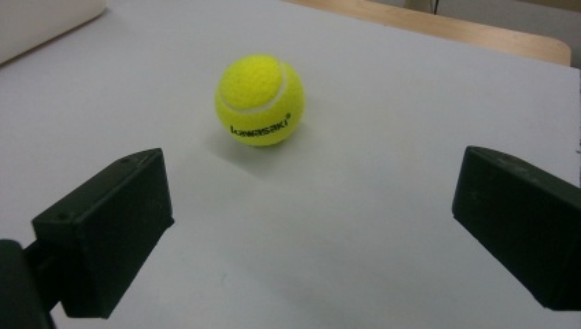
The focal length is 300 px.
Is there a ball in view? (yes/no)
yes
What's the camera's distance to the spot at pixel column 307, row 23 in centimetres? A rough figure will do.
37 centimeters
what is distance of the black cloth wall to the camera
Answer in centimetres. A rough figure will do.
no black cloth wall in view
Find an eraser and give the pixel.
not in frame
